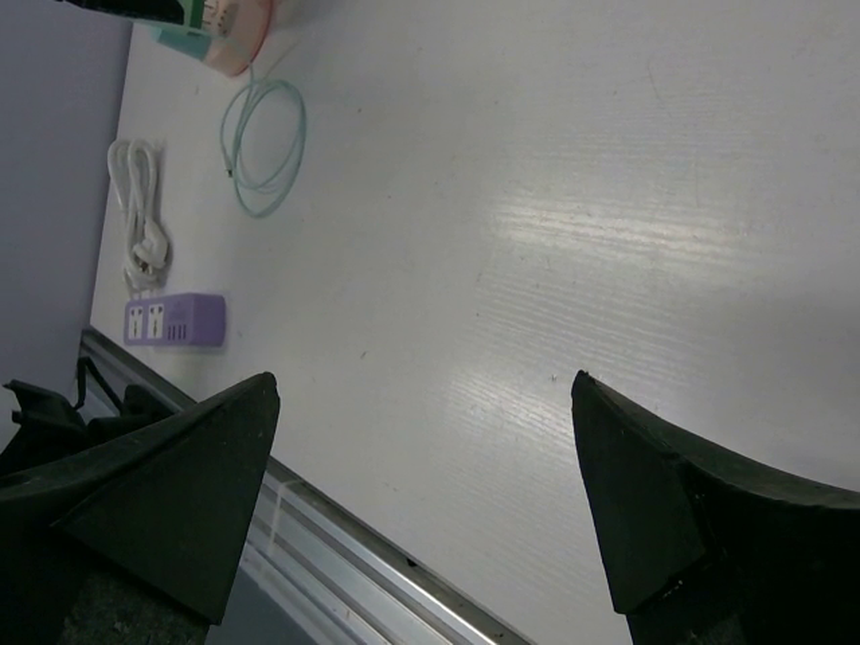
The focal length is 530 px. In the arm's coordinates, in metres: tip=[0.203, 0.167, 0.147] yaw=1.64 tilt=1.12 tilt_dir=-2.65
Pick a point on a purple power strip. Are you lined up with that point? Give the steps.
Purple power strip: at (186, 319)
Spot straight below the gripper: (621, 377)
Offset right in the picture ≈ -0.386 m
Offset up in the picture ≈ 0.048 m
Picture right, in the arm's axes = (cos(yaw), sin(yaw)) = (cos(1.64), sin(1.64)) = (-0.069, 0.998)
Picture up, in the arm's axes = (-sin(yaw), cos(yaw)) = (-0.998, -0.069)
Move = offset right · picture right + offset up · picture up = -0.386 · (-0.069, 0.998) + 0.048 · (-0.998, -0.069) = (-0.021, -0.389) m
Goal = tip + move = (0.203, 0.167) + (-0.021, -0.389) = (0.182, -0.222) m
Distance to move = √((-0.021)² + (-0.389)²) = 0.390 m
Lined up (within 0.02 m)? 0.390 ≥ 0.02, so no
